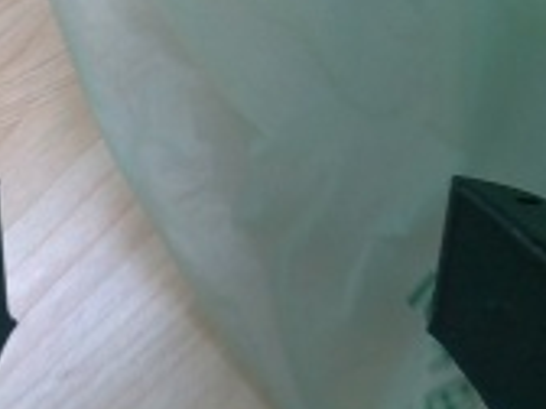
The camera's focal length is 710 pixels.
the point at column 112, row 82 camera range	20 centimeters
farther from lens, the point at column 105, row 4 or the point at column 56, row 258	The point at column 105, row 4
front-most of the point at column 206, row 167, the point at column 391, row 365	The point at column 391, row 365
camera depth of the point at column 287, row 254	17 centimeters
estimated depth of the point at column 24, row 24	21 centimeters
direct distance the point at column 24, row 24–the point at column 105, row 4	3 centimeters
